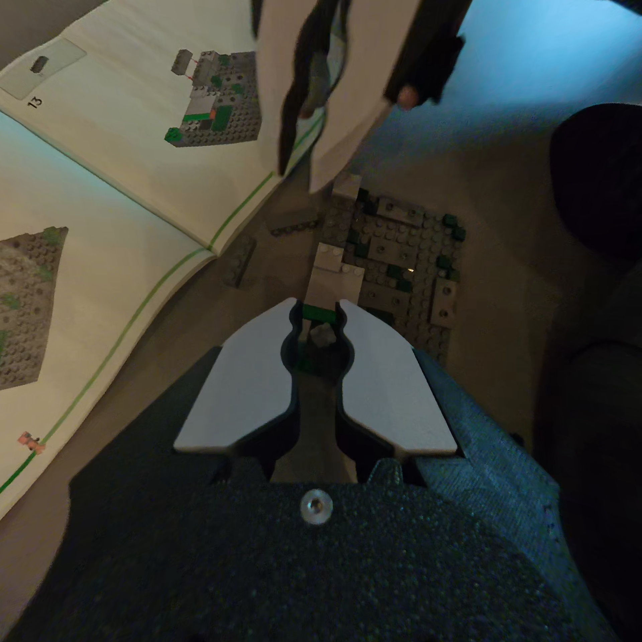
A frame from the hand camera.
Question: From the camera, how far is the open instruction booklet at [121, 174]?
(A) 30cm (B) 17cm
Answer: (B)

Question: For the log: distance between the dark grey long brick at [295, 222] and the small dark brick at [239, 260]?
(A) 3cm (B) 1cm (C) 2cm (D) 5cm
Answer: (D)

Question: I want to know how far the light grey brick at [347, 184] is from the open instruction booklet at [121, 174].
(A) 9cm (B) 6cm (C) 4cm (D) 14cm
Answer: (D)

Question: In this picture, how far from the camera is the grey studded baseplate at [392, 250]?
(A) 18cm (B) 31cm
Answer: (A)

